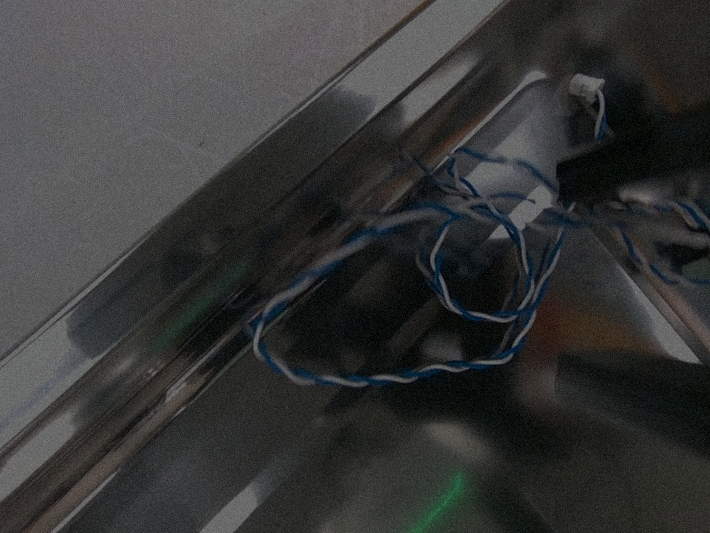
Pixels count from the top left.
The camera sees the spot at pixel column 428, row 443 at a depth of 0.115 m.
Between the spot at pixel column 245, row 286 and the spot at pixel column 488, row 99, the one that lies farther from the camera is the spot at pixel column 488, row 99.
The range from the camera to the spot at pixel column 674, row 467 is 0.130 m.
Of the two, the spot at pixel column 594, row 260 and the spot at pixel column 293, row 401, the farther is the spot at pixel column 594, row 260.
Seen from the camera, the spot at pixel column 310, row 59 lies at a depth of 0.117 m.
